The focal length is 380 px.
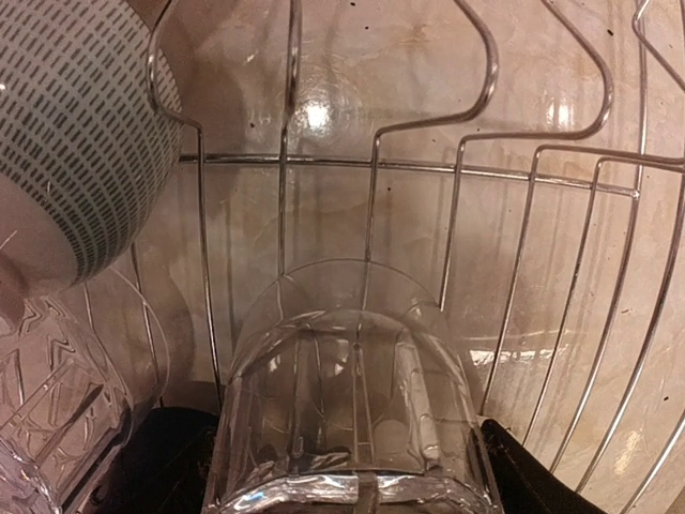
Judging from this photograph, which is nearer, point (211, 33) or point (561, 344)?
point (211, 33)

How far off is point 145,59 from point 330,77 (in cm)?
8.9

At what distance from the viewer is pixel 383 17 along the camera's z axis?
0.13 m

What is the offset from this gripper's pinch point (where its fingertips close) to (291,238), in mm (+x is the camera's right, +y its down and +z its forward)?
(-23, -59, 65)

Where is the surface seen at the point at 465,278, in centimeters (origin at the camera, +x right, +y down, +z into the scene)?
(5.5, 1.0, 16.6)

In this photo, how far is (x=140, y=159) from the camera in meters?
0.08

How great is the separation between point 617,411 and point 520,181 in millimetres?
178

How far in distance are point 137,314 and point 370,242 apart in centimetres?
12.0

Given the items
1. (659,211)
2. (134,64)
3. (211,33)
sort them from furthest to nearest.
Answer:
(659,211) > (211,33) > (134,64)

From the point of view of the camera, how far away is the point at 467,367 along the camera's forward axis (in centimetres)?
17.9

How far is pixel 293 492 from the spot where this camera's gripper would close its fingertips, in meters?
0.04

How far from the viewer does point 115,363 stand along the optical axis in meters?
0.18

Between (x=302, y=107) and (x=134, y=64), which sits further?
(x=302, y=107)

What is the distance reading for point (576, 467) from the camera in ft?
0.68

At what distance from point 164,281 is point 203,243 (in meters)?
0.03

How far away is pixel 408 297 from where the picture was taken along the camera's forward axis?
16.5 centimetres

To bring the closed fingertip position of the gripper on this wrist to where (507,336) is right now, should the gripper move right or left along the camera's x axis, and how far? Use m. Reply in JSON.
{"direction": "right", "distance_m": 0.081}

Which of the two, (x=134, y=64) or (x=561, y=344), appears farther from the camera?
(x=561, y=344)

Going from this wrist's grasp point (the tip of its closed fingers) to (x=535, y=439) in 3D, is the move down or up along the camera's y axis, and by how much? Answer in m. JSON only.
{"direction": "down", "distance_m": 0.062}

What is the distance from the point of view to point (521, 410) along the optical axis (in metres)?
0.19

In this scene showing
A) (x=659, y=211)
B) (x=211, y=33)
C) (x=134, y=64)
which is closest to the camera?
(x=134, y=64)

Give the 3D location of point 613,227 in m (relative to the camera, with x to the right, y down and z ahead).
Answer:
(0.139, -0.016, 0.160)

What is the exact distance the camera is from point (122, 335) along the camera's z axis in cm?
17.3

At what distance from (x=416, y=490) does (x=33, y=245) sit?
3.57 inches

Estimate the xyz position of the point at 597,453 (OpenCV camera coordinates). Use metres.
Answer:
(0.184, 0.141, 0.205)

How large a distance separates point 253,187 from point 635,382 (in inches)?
10.15

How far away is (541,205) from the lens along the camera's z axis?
15.6cm
